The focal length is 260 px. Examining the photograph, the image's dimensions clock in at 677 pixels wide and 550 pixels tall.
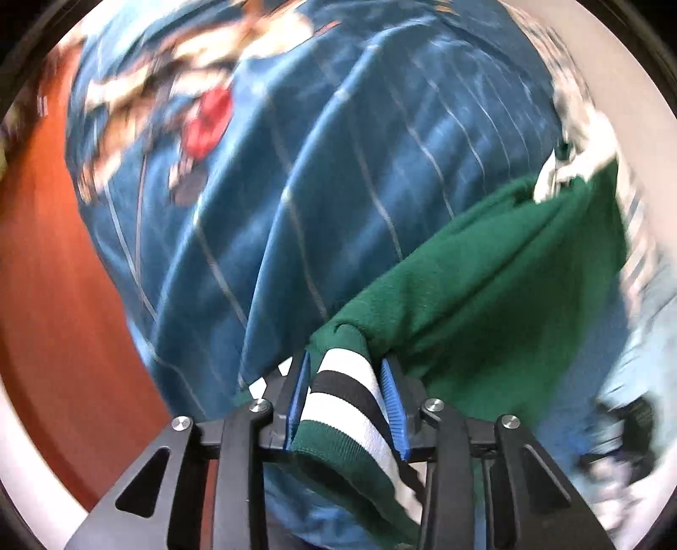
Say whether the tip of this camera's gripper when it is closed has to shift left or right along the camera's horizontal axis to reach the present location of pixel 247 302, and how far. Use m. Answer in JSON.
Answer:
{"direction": "left", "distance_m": 0.056}

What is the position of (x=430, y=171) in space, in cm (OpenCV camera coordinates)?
(7.2, -9.2, 18.8)

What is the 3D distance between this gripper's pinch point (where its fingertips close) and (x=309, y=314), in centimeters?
3.9

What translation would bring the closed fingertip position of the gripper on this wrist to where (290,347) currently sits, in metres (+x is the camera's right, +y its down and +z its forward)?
(-0.030, 0.003, 0.025)

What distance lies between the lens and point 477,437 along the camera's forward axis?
65mm

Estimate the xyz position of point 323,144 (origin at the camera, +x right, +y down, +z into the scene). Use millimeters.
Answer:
(-11, -94, 155)

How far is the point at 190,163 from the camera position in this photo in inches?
5.38

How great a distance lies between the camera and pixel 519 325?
0.510 feet

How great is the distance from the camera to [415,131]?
0.615 ft

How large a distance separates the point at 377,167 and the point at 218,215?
116 millimetres

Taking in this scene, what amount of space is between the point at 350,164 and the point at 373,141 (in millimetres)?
31

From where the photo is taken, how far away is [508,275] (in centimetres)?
14.3

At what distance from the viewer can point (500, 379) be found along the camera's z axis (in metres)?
0.155

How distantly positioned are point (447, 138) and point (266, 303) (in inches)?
7.92

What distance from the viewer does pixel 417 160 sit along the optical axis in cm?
18.6

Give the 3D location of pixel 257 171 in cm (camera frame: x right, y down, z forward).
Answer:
(-5.3, -7.3, 15.0)

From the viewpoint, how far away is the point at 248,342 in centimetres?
14.7

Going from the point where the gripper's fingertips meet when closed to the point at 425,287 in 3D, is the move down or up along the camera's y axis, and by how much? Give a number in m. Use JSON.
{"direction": "up", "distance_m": 0.034}

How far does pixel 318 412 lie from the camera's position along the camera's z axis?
0.081m

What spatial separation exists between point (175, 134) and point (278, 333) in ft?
0.518

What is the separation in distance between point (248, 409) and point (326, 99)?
0.656 feet

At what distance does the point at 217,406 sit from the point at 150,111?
221 millimetres
